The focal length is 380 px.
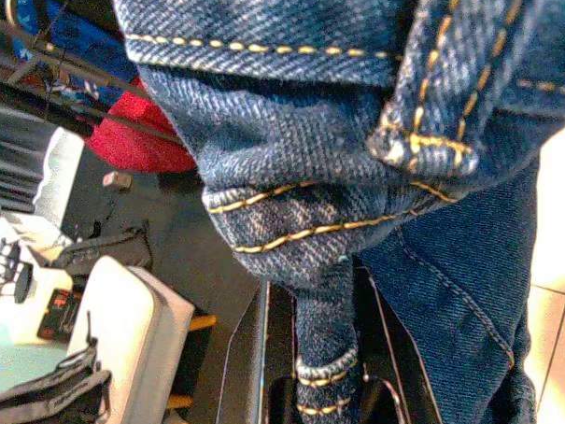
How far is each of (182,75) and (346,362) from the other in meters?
0.057

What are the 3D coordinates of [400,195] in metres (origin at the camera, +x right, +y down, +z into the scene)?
(0.019, -0.003, 0.062)

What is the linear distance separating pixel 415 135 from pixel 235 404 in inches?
2.07

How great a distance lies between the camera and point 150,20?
64mm

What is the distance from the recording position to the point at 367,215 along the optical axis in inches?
2.43

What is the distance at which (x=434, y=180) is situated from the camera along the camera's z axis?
60 mm

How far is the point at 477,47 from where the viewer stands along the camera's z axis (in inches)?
2.09

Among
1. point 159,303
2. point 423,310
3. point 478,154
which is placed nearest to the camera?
point 478,154

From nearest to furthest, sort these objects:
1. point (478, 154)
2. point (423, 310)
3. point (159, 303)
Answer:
point (478, 154) → point (423, 310) → point (159, 303)

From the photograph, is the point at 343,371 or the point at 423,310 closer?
the point at 343,371

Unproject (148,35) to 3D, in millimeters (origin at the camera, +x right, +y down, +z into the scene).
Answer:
(-23, -30, 65)

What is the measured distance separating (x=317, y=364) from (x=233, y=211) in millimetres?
30

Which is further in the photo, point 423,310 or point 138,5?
point 423,310

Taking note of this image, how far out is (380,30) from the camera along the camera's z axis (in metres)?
0.056

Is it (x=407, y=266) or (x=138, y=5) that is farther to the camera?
(x=407, y=266)

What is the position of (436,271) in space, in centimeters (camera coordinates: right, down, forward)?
(5.1, 1.9, 12.4)

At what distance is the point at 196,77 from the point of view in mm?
66

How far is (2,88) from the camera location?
872 mm

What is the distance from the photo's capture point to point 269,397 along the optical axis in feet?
0.203

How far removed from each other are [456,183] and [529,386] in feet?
0.383

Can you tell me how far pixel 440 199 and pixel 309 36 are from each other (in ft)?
0.113

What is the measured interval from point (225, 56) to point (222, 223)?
1.09 inches

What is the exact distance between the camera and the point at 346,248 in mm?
62
